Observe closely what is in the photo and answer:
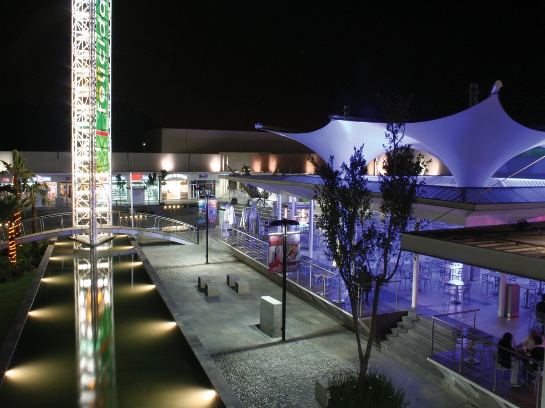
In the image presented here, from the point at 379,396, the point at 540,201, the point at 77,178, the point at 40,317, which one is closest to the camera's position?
the point at 379,396

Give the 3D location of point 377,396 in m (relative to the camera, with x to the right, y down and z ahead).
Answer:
(1.85, 3.40, 7.77)

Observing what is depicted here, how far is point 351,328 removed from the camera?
41.1ft

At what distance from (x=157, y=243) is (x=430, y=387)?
65.5 feet

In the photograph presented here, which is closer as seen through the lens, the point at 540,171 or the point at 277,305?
the point at 277,305

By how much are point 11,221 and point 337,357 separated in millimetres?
17176

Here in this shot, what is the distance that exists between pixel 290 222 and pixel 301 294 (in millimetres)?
4559

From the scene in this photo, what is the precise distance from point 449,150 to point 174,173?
3505 cm

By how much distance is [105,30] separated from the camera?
23.8 m

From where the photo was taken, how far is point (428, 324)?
1123 cm

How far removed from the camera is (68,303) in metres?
14.9

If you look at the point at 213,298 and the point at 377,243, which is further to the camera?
the point at 213,298

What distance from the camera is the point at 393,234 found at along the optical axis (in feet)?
25.6

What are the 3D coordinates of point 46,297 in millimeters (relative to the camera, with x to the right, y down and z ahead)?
(-8018, 3315, 15625)

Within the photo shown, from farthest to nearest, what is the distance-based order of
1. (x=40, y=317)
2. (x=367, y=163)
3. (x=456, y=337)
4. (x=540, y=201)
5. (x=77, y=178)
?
(x=77, y=178) > (x=367, y=163) > (x=40, y=317) > (x=540, y=201) > (x=456, y=337)

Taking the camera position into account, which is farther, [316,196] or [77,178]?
[77,178]

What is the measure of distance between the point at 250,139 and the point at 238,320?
136 ft

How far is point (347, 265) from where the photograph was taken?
314 inches

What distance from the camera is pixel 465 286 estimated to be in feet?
43.0

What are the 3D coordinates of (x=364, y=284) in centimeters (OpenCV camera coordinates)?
(167, 146, 795)

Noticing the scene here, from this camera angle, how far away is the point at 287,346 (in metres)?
11.2

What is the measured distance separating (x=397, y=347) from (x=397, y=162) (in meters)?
5.50

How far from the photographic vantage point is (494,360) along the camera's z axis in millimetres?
8930
